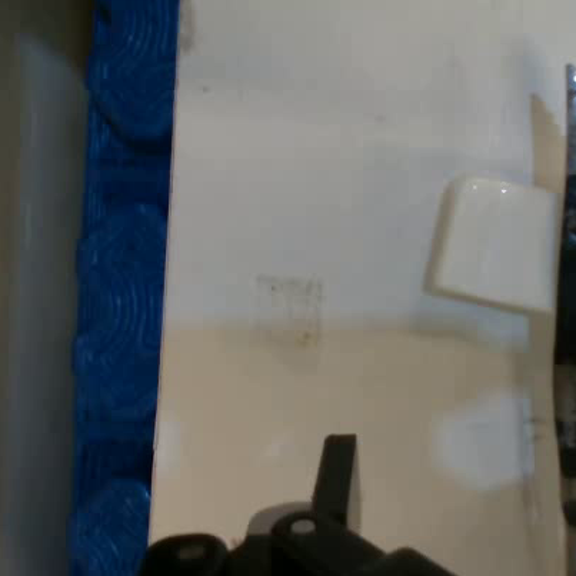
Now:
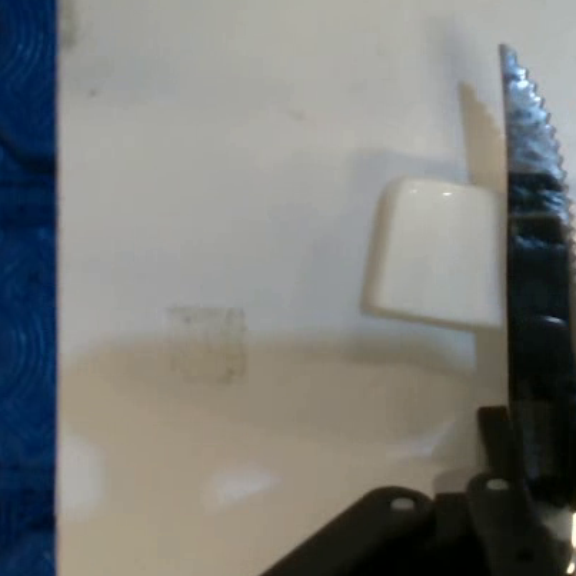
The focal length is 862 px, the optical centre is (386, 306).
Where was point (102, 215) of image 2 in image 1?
[208, 195]
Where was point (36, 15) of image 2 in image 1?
[146, 9]
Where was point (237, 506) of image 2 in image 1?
[308, 454]
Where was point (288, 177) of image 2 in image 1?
[368, 171]
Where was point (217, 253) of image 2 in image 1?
[304, 234]
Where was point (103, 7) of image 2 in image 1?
[219, 16]
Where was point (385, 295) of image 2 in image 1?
[445, 277]
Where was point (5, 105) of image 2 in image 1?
[114, 90]
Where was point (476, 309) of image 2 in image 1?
[529, 295]
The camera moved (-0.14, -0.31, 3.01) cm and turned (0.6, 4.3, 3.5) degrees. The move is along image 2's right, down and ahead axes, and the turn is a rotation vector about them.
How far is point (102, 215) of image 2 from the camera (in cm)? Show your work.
Same point in image 1: (208, 195)
Lens distortion: small
With the camera's turn undone = (208, 195) rotated by (-0.6, -4.3, -3.5) degrees = (133, 215)
Shift in x = 133 - 102 = 31 px
Pixels from centre = 133 - 386 = -253 px
Depth = (focal length * move right - pixels from centre * move ahead) / shift = (862 * (-0.14) - (-253) * 3.01) / 31 = (-120.68 - (-761.53)) / 31 = 640.85 / 31 = 20.7 cm
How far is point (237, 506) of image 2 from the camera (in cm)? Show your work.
Same point in image 1: (308, 454)
Lens distortion: small
With the camera's turn undone = (308, 454) rotated by (-0.6, -4.3, -3.5) degrees = (252, 471)
Shift in y = 471 - 506 = -35 px
Pixels from centre = 471 - 306 = 165 px
Depth = (focal length * move down - pixels from centre * move ahead) / shift = (862 * (-0.31) - 165 * 3.01) / (-35) = (-267.22 - 496.65) / (-35) = -763.87 / (-35) = 21.8 cm
